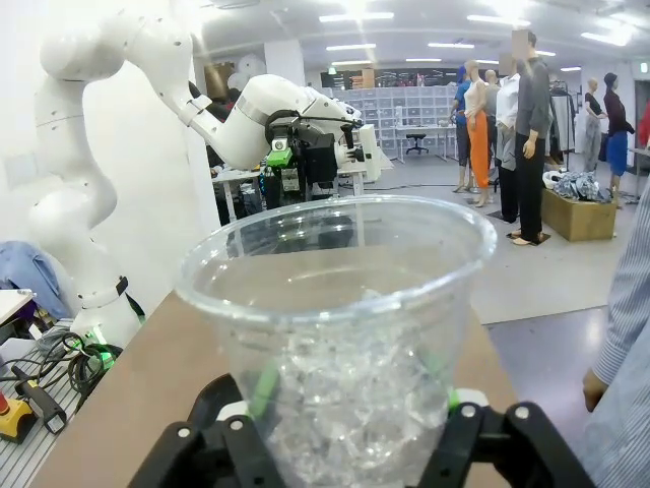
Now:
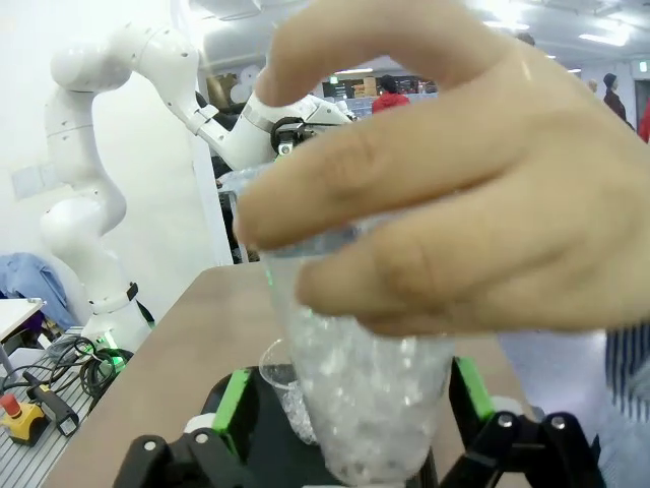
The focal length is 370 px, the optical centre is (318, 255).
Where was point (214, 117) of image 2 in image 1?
[207, 108]
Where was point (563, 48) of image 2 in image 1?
[564, 46]
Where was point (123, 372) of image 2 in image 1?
[112, 369]
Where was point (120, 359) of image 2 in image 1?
[109, 355]
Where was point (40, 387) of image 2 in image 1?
[28, 383]
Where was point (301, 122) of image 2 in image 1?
[296, 116]
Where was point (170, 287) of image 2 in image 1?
[162, 277]
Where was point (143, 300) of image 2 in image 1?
[134, 294]
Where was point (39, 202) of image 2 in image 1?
[32, 190]
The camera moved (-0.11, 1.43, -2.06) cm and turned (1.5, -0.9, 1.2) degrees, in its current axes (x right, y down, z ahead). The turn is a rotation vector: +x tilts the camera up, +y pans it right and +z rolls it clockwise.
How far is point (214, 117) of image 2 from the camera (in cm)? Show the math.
Match in image 1: (207, 108)
Lens distortion: too large to triangulate
Estimated depth ≈ 65.3 cm
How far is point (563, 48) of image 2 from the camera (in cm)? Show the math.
Match in image 1: (564, 46)
Lens distortion: too large to triangulate
Estimated depth ≈ 429.2 cm
